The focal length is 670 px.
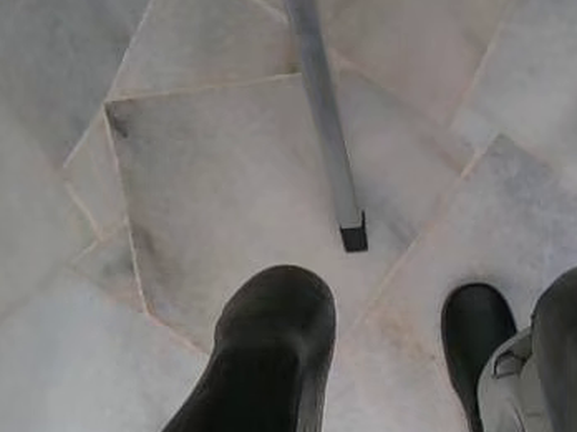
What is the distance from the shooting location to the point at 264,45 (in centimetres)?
63.8

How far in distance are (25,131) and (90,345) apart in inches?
8.28

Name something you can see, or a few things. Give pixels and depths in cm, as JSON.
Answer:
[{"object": "tiled floor", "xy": [231, 159], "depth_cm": 63.9}]

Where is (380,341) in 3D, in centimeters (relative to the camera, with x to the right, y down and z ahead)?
(8.4, 11.6, 60.3)

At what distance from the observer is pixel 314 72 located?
445mm

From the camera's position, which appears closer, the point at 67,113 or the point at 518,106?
the point at 518,106

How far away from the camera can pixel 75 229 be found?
66.3 centimetres

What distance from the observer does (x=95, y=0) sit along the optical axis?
2.197 feet

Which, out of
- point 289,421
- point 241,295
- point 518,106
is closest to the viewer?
point 289,421

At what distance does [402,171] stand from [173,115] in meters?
0.219

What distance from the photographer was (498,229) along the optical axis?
23.30 inches

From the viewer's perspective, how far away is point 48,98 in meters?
0.673

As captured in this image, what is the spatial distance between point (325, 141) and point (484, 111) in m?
0.181

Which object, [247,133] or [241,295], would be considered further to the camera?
[247,133]

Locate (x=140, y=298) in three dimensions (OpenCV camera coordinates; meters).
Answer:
(-0.137, 0.079, 0.648)

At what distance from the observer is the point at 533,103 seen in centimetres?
59.3

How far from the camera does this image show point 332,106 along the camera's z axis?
0.479 meters

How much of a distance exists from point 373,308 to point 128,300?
0.758ft
